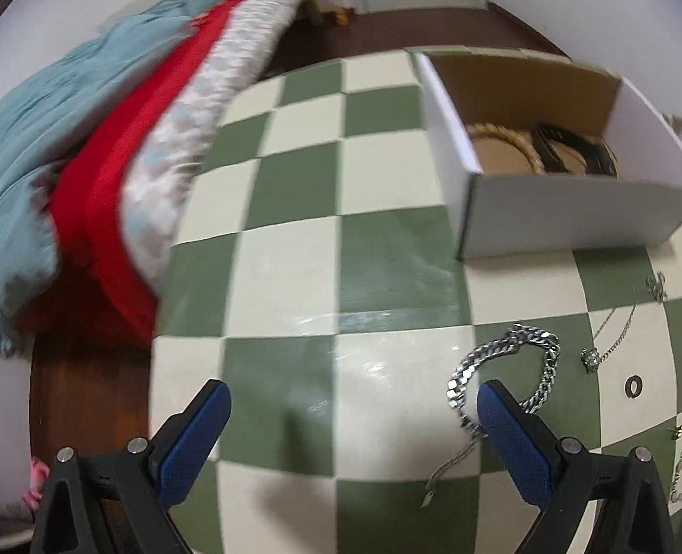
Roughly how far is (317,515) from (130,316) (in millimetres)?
369

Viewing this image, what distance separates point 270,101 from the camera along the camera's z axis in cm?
29.1

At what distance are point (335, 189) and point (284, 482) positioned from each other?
0.629 ft

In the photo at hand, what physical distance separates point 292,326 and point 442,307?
8.6 cm

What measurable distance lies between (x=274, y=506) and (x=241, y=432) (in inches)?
1.93

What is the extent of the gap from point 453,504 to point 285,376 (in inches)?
4.58

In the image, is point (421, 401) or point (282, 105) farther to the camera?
point (282, 105)

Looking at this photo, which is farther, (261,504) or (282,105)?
(282,105)

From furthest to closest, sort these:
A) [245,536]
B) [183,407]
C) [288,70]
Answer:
1. [288,70]
2. [183,407]
3. [245,536]

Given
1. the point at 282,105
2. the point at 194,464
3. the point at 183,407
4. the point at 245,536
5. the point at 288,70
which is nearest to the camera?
the point at 194,464

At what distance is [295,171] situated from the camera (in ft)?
0.74

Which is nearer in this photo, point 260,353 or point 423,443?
point 423,443

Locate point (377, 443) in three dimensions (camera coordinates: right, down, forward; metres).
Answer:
(0.018, 0.084, 0.134)

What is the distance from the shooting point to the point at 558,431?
0.361 feet

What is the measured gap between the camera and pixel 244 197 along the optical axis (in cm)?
23.0

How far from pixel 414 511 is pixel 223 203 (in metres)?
0.26

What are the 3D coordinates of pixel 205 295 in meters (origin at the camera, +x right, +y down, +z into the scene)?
(-0.097, 0.012, 0.198)

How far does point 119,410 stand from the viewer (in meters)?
0.68

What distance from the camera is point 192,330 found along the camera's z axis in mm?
189

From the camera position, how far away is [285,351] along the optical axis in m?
0.17

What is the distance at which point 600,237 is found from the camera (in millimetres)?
130

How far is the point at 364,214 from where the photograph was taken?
0.634 feet

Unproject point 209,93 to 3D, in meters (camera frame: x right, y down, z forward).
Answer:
(-0.201, -0.282, 0.361)
